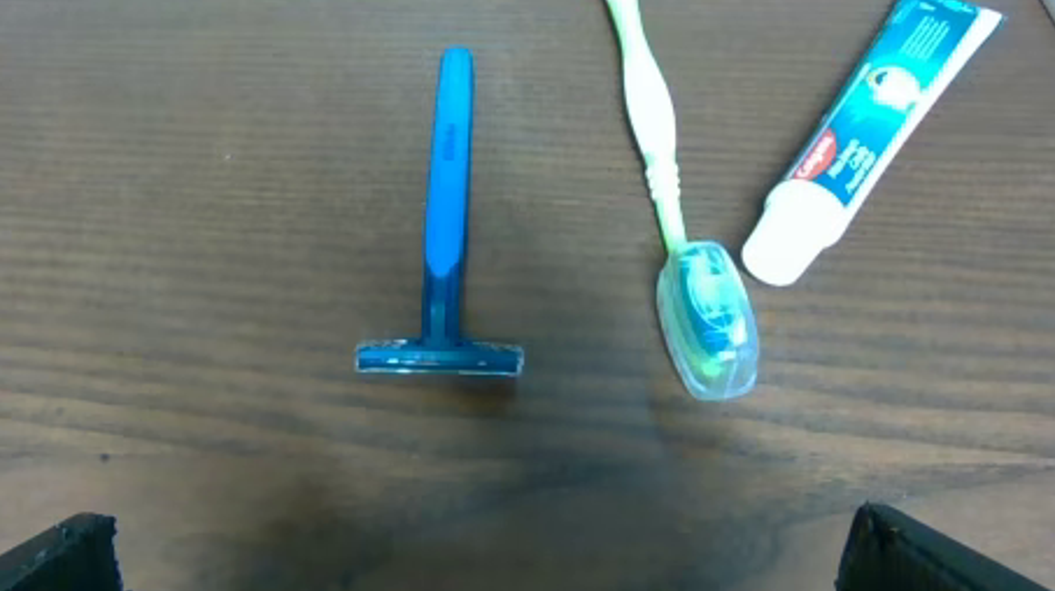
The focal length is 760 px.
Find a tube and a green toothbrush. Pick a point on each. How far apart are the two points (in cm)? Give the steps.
Tube: pixel (937, 29), depth ~ 24.0 cm
Green toothbrush: pixel (704, 308), depth ~ 18.4 cm
Gap across the image ~ 12.8 cm
Depth gap = 24.0 - 18.4 = 5.6 cm
Straight-line distance = sqrt(gap across the image**2 + depth gap**2) = sqrt(12.8**2 + 5.6**2) = 14.0 cm
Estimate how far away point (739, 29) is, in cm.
26.1
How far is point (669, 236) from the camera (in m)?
0.216
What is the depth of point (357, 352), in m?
0.202
